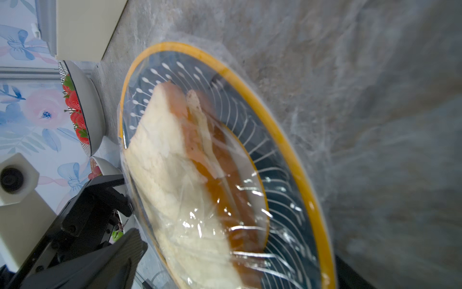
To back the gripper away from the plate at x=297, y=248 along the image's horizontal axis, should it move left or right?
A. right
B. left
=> B.
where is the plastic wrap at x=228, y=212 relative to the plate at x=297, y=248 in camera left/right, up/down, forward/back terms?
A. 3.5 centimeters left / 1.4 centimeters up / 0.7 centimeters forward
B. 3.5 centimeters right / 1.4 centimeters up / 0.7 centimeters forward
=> A.
